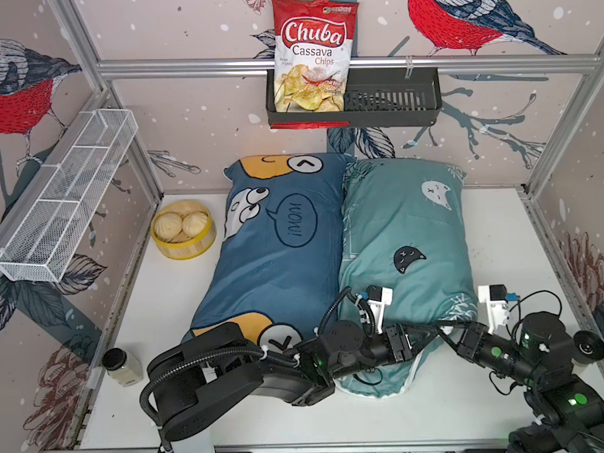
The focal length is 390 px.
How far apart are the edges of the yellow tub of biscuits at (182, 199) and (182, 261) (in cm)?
19.5
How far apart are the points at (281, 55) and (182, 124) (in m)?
0.38
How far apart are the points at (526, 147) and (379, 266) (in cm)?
64.4
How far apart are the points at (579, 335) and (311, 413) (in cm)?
56.4
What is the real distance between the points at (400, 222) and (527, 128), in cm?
50.7
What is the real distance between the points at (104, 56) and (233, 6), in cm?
34.0
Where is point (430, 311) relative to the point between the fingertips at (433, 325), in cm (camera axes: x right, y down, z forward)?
0.6, -1.7, 4.6
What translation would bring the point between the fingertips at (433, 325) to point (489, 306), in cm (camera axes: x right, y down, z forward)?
8.7, -4.6, -5.0
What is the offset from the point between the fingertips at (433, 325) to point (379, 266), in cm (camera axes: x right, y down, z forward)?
-8.6, -10.0, 12.3
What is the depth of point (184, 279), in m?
1.05
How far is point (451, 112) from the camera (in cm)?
108.5
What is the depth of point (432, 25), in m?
0.91
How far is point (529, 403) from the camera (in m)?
0.60
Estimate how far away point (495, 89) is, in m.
1.03
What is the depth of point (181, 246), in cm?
105.7
